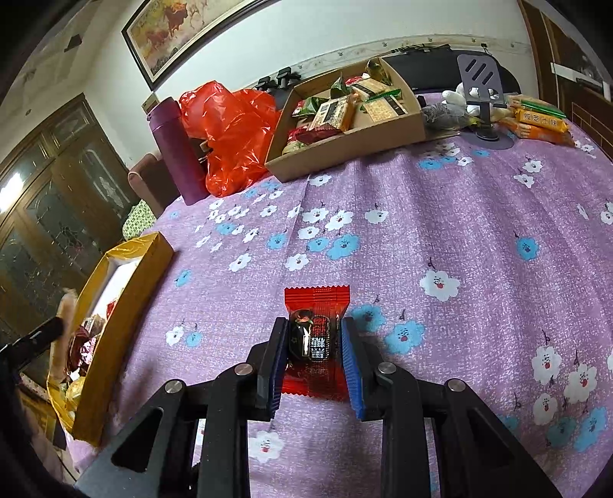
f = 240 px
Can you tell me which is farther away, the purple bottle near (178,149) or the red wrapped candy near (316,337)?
the purple bottle
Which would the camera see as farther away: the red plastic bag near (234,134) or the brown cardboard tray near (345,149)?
the red plastic bag
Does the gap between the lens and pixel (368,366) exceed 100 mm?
no
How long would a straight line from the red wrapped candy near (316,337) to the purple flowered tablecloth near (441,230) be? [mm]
122 mm
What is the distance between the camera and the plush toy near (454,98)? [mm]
236 mm
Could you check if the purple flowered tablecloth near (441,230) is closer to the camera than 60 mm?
no
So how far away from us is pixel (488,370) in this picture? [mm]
87 mm
